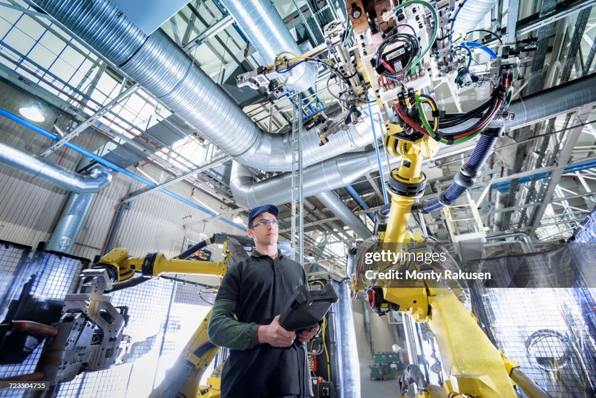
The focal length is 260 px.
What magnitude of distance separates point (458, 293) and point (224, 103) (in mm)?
4156

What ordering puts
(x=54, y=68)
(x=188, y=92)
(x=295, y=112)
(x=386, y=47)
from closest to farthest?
(x=386, y=47)
(x=188, y=92)
(x=295, y=112)
(x=54, y=68)

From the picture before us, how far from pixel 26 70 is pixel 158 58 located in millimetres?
4632

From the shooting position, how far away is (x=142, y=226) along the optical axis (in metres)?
7.85

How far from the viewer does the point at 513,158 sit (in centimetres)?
638

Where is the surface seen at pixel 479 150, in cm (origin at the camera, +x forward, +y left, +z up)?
(221, -157, 42)

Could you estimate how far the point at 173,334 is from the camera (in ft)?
17.5

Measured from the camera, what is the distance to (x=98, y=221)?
6.95 metres

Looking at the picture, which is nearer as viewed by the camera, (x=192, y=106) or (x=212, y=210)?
(x=192, y=106)

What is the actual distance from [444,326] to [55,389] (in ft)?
16.0

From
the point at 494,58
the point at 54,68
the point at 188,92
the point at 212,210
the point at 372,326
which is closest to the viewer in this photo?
the point at 494,58

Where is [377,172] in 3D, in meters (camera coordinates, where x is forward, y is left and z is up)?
(7.61, -2.36, 0.78)

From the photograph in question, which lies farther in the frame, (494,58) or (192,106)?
(192,106)

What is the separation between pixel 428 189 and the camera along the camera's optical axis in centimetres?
849

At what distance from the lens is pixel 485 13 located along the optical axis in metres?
2.96

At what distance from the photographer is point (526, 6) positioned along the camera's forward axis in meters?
4.25

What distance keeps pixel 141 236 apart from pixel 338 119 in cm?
750

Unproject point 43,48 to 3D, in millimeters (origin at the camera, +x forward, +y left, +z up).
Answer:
(5520, 5489, 3237)

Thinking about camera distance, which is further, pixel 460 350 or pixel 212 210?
pixel 212 210

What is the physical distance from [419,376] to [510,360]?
1705 mm

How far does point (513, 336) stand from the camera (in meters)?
4.04

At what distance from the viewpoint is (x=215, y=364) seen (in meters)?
5.59

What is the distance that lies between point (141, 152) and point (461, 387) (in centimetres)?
688
